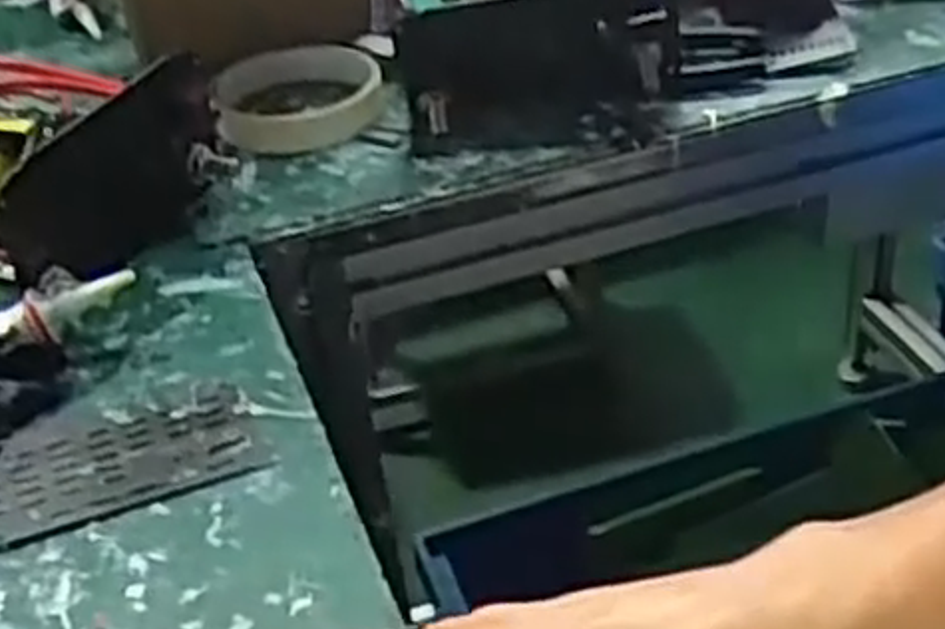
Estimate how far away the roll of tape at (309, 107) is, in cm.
66.6
